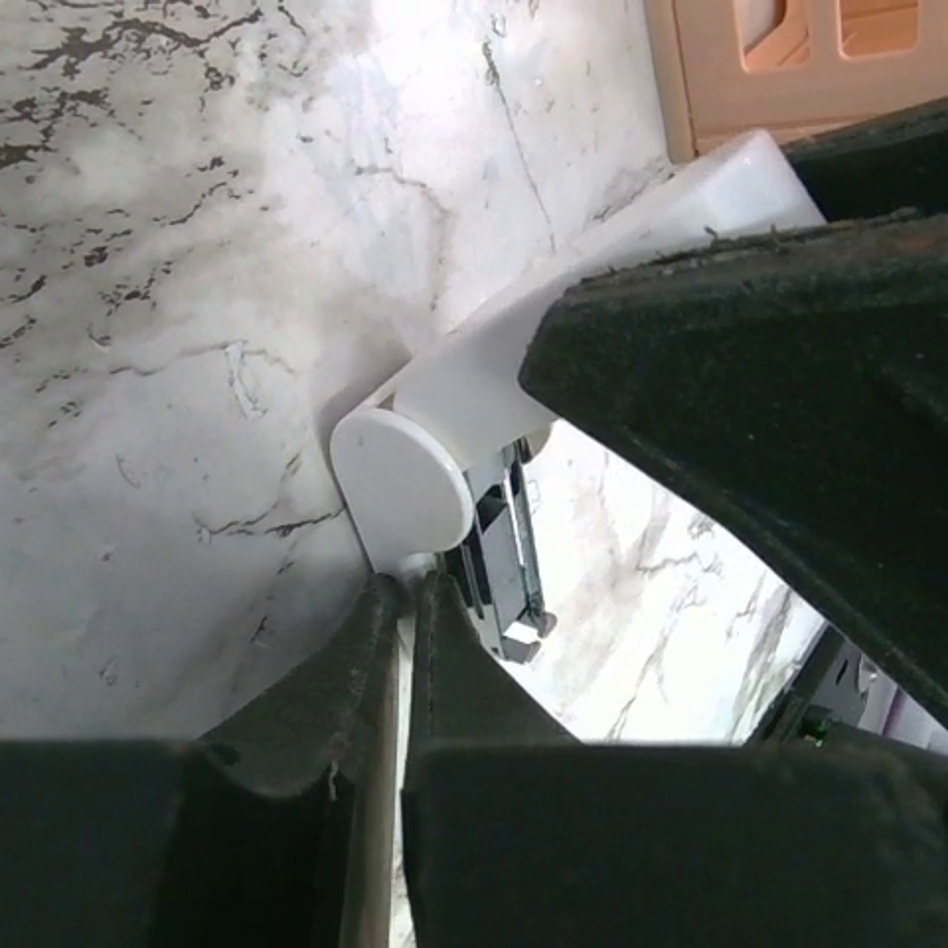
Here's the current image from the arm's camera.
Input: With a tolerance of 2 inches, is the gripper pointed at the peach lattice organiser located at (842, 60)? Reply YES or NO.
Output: NO.
